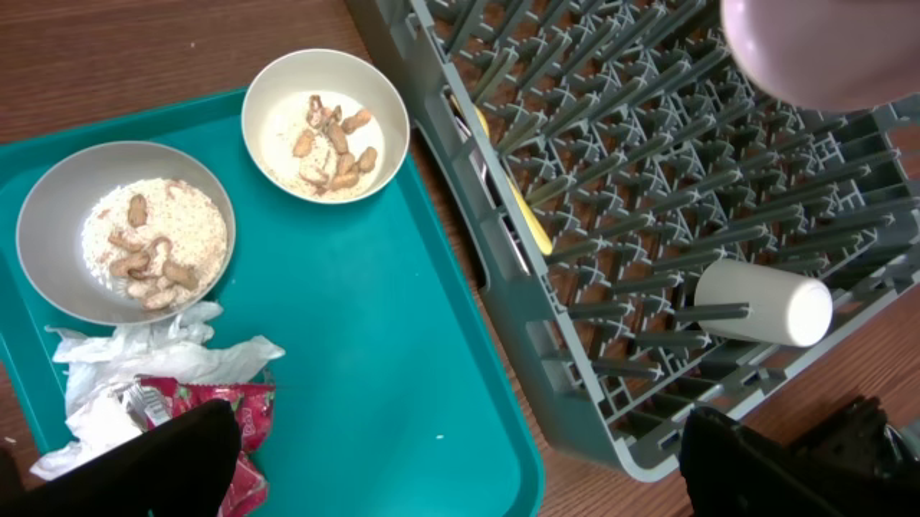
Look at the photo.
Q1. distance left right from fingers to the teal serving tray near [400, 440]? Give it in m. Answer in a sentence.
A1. Centering the tool tip on the teal serving tray calls for a sideways translation of 0.048 meters to the left.

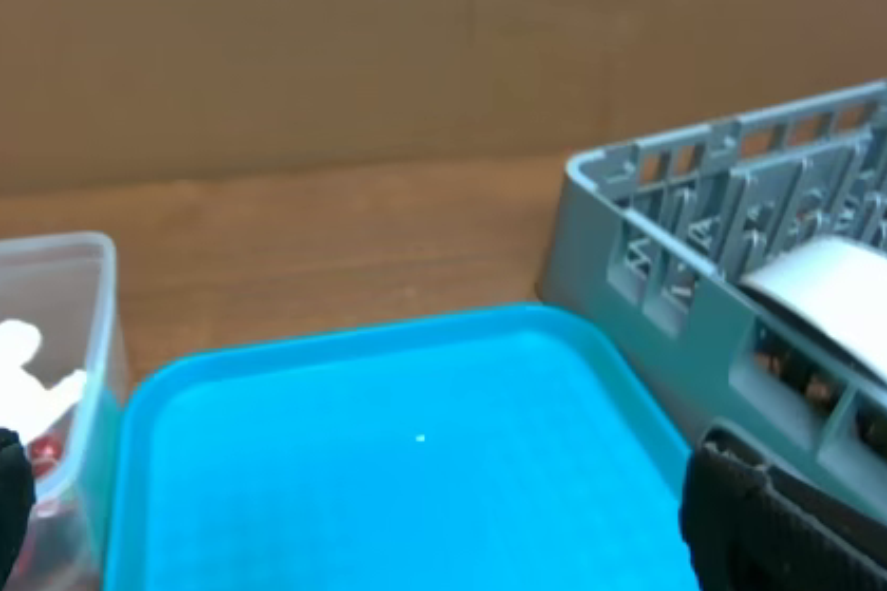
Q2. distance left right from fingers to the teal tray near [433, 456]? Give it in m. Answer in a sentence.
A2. Centering the tool tip on the teal tray calls for a sideways translation of 0.042 meters to the right.

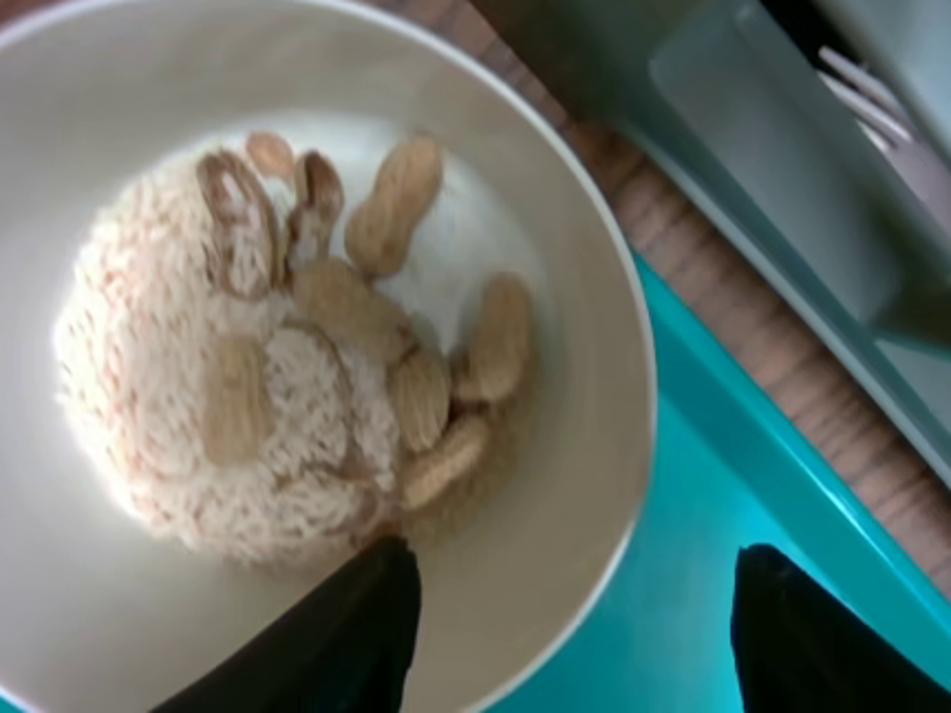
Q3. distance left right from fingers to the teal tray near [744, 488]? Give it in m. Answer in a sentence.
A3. Centering the tool tip on the teal tray calls for a sideways translation of 0.038 meters to the right.

